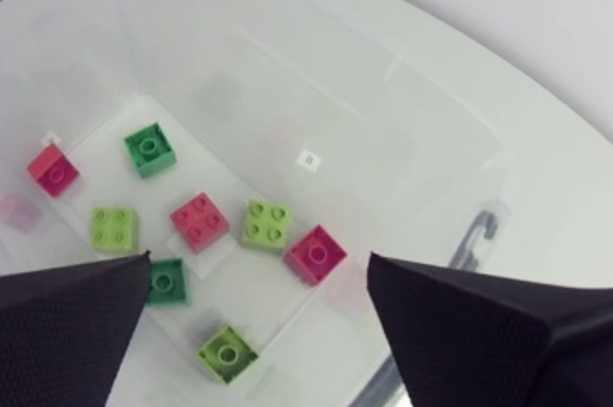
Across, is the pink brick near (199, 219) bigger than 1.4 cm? Yes
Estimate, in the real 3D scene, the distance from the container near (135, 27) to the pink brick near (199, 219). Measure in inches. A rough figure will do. 6 in
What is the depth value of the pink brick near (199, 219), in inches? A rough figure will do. 11 in
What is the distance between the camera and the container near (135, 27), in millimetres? 265 mm
